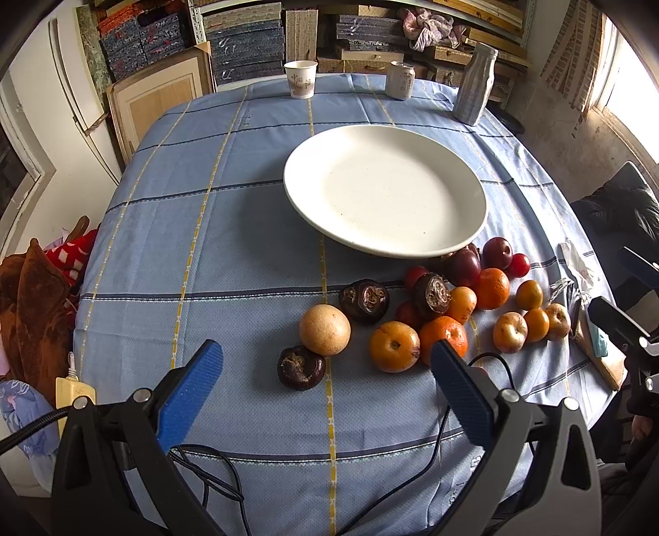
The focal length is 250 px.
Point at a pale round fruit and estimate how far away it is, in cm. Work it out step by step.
Location: (324, 329)
Edges: (300, 318), (348, 342)
Span in pixels = √((348 - 300)² + (342 - 318)²) = 54 px
True span ≈ 4.4 cm
Depth = focal length · true span / span in pixels = 250 · 4.4 / 54 = 20.4 cm
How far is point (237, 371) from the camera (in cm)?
21.5
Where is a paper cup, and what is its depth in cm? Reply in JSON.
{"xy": [302, 79], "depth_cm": 42.6}
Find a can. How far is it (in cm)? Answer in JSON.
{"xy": [400, 81], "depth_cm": 43.2}
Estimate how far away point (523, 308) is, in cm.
22.7
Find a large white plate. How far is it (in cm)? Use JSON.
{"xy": [474, 182], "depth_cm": 28.4}
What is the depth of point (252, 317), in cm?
24.0
